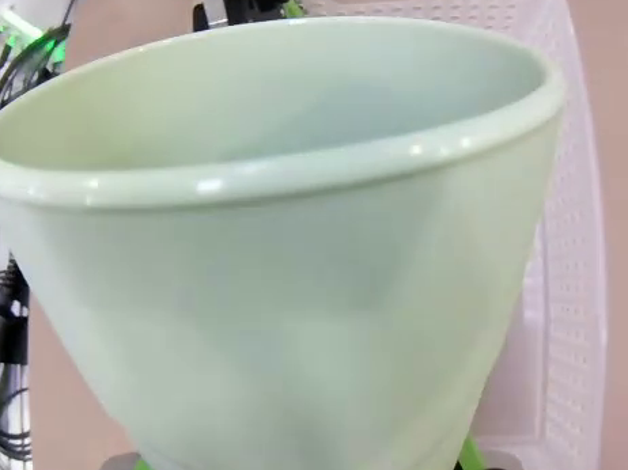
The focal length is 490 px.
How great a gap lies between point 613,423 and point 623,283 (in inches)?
3.51

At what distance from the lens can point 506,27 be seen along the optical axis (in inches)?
11.25

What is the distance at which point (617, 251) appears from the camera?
27.7 centimetres

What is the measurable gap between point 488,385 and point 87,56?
0.43m

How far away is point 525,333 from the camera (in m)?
0.28

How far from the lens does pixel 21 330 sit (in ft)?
1.68

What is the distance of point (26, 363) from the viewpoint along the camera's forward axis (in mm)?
517

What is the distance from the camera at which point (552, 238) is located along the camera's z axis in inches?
10.95

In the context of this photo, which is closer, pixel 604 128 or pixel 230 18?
pixel 230 18

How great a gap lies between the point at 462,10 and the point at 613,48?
0.14m

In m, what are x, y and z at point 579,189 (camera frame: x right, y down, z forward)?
(0.136, -0.025, 0.227)

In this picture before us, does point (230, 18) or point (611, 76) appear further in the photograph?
point (611, 76)

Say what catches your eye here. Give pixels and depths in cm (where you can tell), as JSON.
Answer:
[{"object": "basket", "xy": [571, 228]}, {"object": "green cup", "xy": [279, 257], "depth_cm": 4.9}]

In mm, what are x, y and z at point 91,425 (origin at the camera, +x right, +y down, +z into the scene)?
(-169, 144, 330)

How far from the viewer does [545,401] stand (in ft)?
0.88

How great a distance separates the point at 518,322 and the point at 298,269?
0.27 metres

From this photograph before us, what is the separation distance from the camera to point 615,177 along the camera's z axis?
287 millimetres

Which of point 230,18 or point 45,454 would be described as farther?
point 45,454
